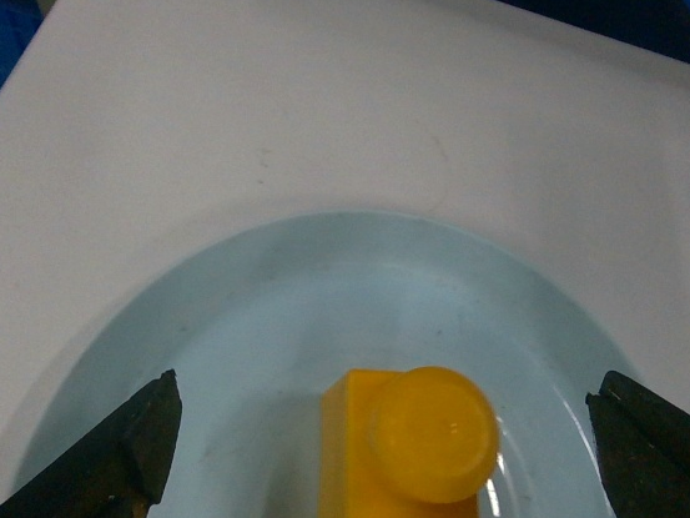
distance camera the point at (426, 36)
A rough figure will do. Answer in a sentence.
The depth is 25 cm.
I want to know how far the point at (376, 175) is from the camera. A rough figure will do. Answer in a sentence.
It's about 20 cm away.
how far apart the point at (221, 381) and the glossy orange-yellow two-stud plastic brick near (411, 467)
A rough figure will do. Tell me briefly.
Roughly 7 cm in a straight line.
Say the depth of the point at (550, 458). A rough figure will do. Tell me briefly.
About 15 cm from the camera.
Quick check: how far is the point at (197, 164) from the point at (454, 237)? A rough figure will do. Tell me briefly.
Straight line: 9 cm.
